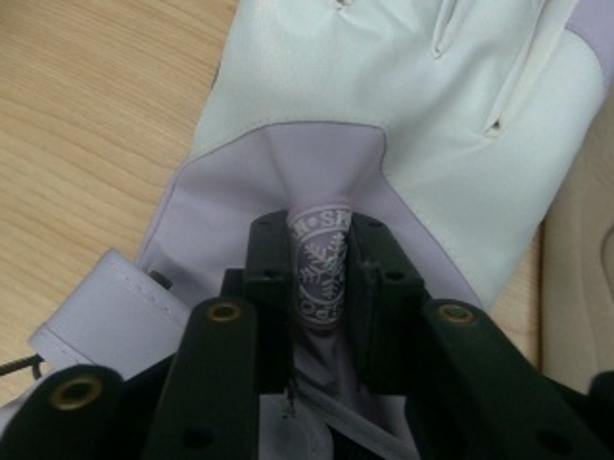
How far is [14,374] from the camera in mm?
153

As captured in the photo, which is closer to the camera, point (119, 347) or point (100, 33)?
point (119, 347)

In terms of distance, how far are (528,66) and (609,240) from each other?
0.367 feet

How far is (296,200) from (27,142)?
16.7 cm

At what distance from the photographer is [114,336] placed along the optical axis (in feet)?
0.257

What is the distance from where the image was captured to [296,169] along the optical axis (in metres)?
0.090

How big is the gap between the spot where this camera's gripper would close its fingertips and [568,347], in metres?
0.116

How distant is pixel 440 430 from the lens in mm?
64

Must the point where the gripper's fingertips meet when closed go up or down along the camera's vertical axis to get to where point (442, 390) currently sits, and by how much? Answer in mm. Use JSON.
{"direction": "down", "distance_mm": 17}

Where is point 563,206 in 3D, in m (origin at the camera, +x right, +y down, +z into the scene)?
(0.107, -0.010, 0.184)

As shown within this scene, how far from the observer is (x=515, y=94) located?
0.339ft

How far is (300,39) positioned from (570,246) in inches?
5.82

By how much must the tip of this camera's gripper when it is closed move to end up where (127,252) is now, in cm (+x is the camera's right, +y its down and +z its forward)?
(-7.6, 0.3, 5.9)

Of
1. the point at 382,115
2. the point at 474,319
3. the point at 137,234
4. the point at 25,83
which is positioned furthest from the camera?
the point at 25,83

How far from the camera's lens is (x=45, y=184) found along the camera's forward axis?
18.1 centimetres

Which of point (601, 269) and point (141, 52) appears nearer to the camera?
point (601, 269)

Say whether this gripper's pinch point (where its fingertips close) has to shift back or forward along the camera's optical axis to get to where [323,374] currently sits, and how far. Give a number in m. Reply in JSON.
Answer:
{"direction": "back", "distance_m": 0.021}

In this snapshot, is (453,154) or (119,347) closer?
(119,347)

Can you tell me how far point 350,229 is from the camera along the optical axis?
95 millimetres

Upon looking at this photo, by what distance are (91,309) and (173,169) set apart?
0.379 ft

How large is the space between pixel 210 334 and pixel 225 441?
1.9 centimetres

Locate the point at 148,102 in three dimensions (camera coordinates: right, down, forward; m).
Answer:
(-0.078, -0.063, 0.198)

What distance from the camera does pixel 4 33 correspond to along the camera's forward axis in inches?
8.33

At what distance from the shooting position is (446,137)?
10.2 cm

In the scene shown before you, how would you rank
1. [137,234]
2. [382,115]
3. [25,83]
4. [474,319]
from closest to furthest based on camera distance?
[474,319] → [382,115] → [137,234] → [25,83]

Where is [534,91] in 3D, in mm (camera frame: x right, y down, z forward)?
(53, -33, 102)

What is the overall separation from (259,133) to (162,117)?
0.125 metres
